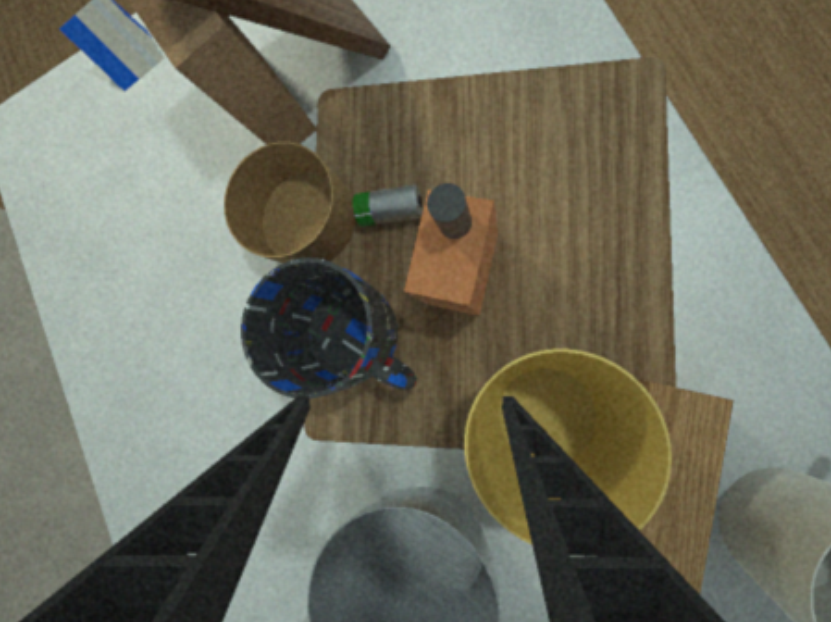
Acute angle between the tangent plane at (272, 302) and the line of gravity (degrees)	2
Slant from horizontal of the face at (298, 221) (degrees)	0
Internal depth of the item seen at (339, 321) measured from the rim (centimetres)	8
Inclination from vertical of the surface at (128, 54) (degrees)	40
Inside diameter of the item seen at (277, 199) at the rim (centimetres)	9
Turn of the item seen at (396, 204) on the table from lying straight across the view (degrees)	5
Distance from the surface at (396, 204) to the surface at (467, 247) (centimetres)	9
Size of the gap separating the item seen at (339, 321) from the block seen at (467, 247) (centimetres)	2
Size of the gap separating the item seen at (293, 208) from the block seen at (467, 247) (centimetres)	7
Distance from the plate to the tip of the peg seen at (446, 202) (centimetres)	4
